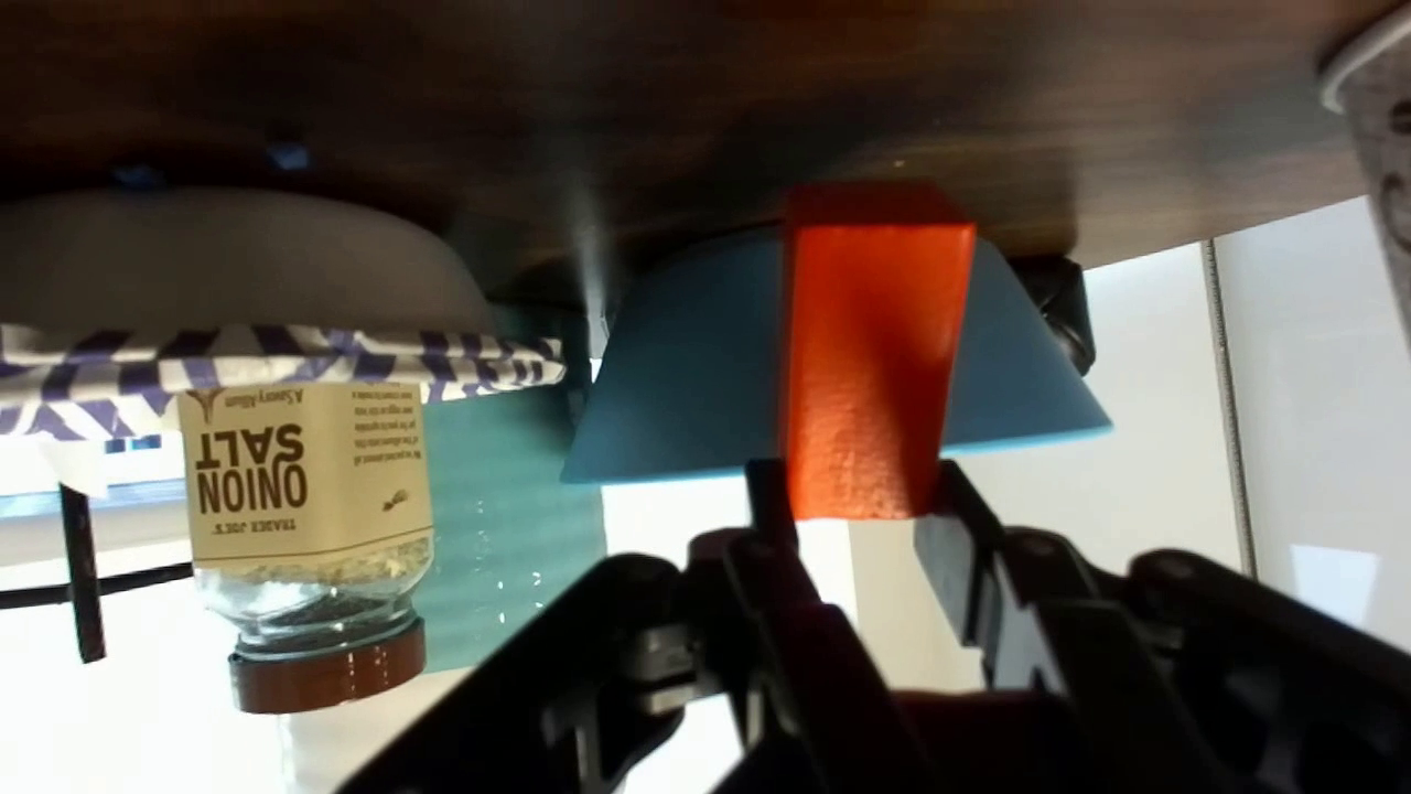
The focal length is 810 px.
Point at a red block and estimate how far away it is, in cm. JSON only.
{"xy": [879, 251], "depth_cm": 13.6}
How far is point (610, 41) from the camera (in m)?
0.113
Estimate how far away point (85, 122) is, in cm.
12.4
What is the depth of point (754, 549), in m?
0.127
